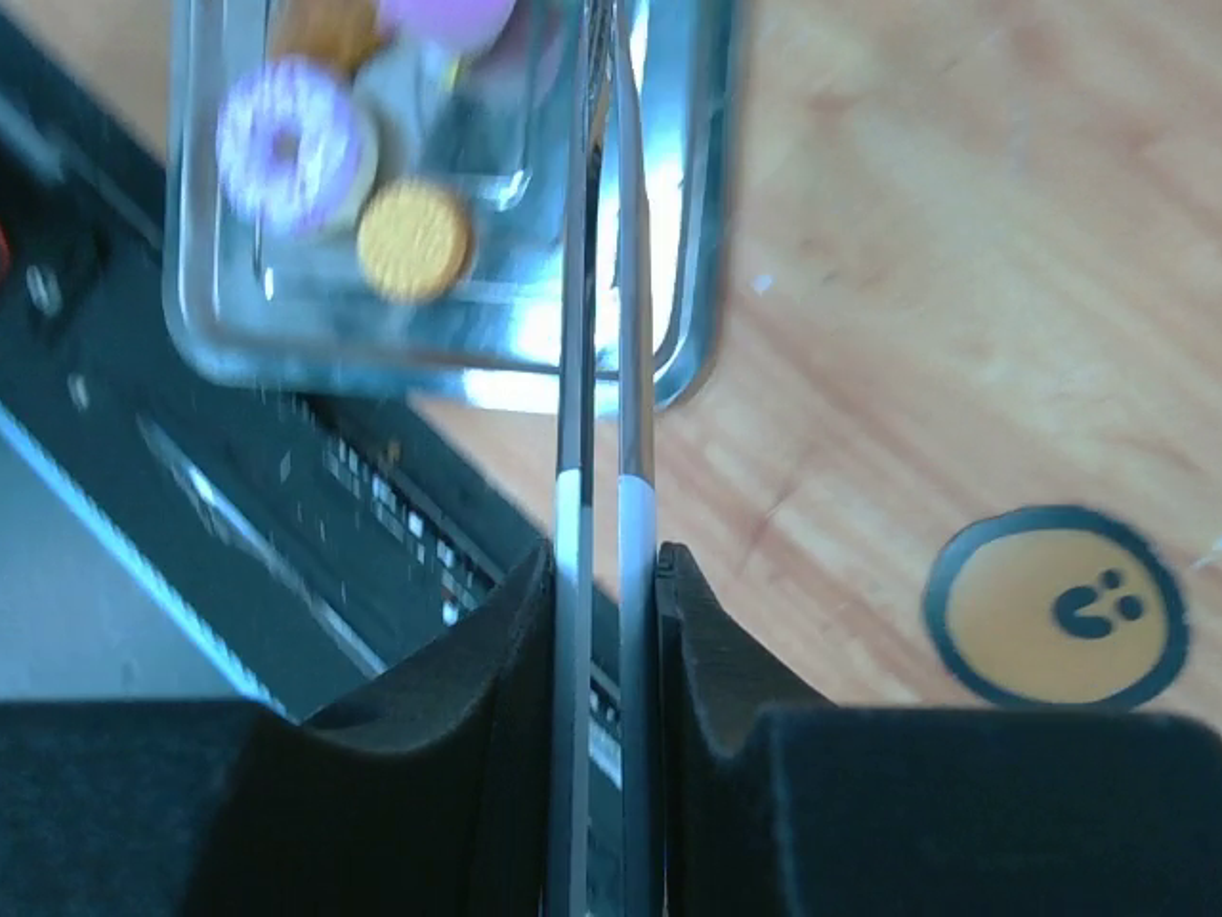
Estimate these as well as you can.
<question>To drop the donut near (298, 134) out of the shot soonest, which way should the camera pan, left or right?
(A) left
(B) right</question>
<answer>B</answer>
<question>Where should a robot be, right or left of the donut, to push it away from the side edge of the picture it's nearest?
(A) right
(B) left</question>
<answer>B</answer>
